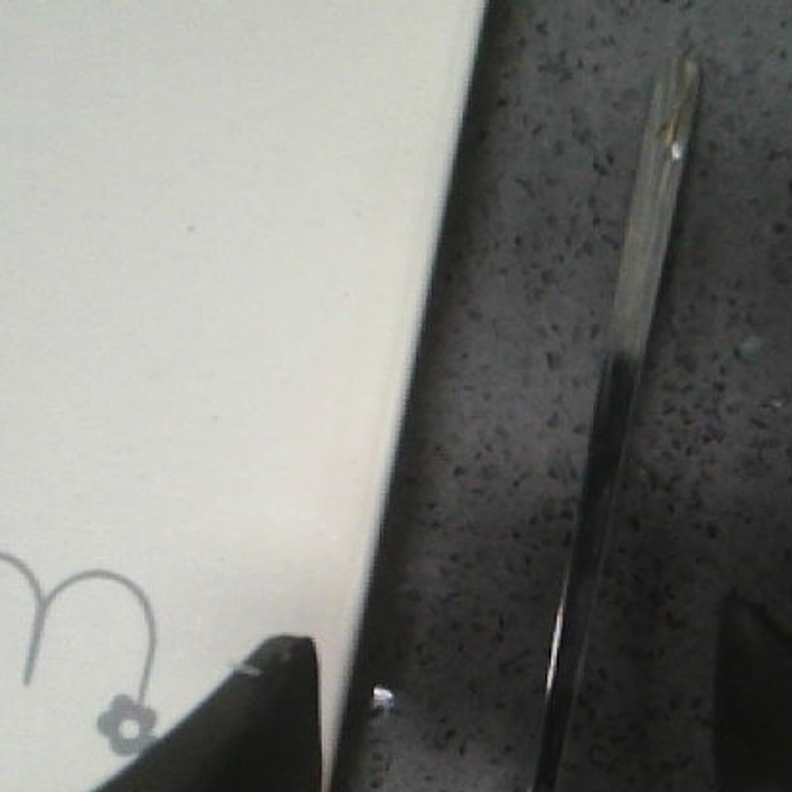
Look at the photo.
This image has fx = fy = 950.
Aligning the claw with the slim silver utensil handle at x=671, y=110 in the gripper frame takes 2.8 centimeters right and 6.6 centimeters up.
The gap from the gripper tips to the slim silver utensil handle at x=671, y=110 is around 11.6 centimeters.
